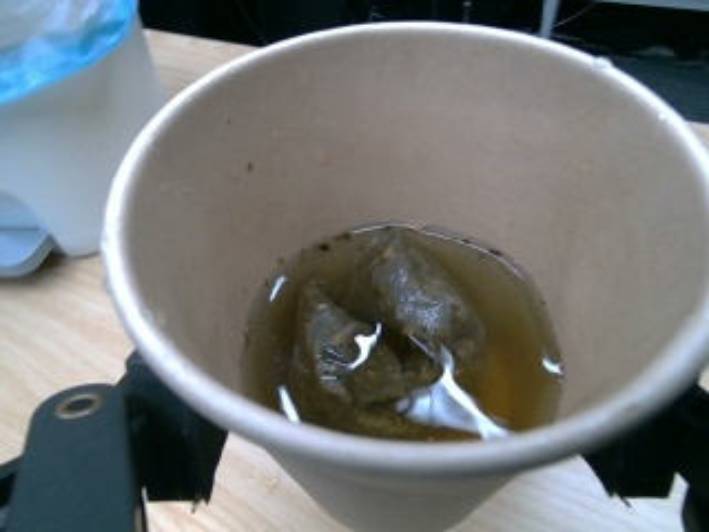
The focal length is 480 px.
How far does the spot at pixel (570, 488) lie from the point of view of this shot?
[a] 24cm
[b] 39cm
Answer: a
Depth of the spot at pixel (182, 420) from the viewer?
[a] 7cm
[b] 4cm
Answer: a
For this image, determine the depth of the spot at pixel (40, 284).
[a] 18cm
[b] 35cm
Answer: b
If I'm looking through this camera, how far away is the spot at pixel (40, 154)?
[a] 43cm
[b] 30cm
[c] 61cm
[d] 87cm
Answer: b
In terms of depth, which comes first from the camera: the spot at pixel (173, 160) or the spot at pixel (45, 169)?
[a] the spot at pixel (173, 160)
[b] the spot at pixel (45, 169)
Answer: a
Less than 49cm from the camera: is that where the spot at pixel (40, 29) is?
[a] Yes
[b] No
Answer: a
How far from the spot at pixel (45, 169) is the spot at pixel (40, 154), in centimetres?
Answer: 1cm
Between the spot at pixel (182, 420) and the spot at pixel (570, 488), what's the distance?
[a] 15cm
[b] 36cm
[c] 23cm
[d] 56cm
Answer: c
